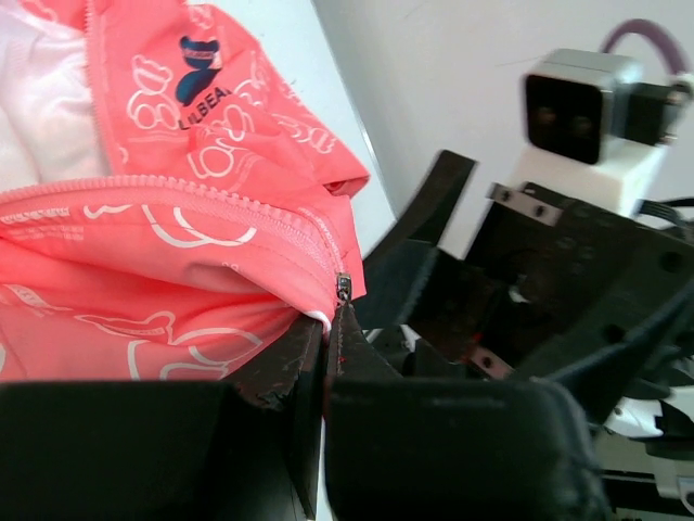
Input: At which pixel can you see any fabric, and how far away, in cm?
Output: 163,250, 13 cm
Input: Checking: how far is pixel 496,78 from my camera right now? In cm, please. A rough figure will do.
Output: 61 cm
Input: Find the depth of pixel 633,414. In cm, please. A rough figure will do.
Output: 44 cm
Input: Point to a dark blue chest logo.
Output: 197,65
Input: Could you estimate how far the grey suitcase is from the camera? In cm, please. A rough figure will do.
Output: I don't see a grey suitcase.
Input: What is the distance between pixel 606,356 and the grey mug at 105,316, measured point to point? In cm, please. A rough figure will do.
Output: I'd need a view that shows the grey mug, and this one doesn't.
